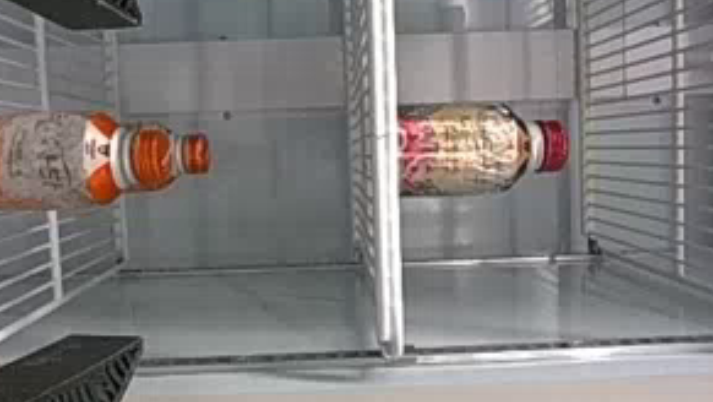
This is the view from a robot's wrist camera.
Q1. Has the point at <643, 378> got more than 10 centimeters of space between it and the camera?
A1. Yes.

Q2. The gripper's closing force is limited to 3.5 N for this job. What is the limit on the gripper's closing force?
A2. The closing force is limited to 3.5 N.

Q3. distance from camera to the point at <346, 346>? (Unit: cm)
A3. 38.6

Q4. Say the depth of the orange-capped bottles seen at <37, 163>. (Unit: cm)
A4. 33.2

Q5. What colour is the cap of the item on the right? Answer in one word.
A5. Red

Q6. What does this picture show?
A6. Two bottles, one with an orange cap and one with a red cap, lie sideways in the view among white wire racks, with dark gripper fingers at the left edge.

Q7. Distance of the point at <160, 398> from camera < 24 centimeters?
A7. No.

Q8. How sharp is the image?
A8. The image is rather soft and low in detail.

